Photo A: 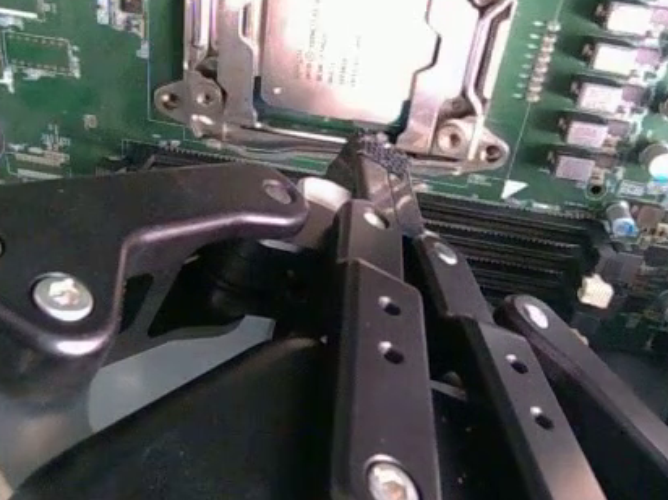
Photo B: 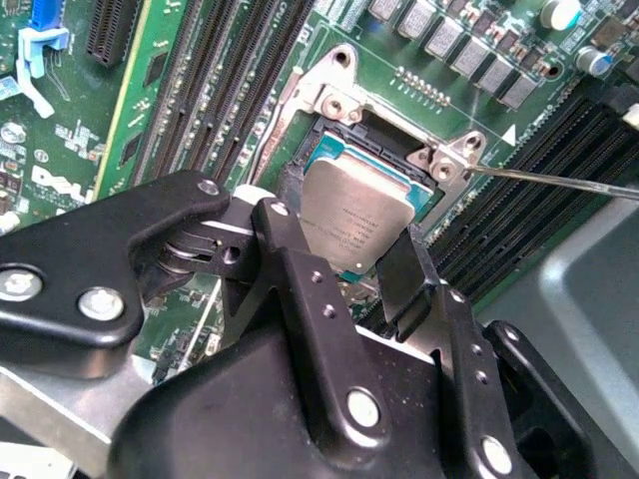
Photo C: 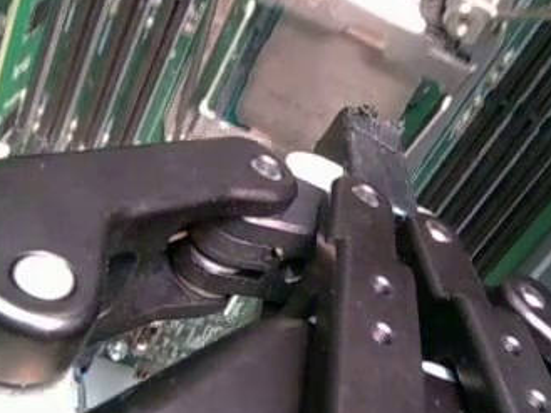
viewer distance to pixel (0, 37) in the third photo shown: 18.9 centimetres
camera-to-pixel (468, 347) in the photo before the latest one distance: 9.3 centimetres
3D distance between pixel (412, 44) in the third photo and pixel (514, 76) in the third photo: 3.5 centimetres
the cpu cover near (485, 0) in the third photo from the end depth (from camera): 15.8 centimetres
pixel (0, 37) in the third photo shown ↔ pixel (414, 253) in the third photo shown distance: 13.7 centimetres
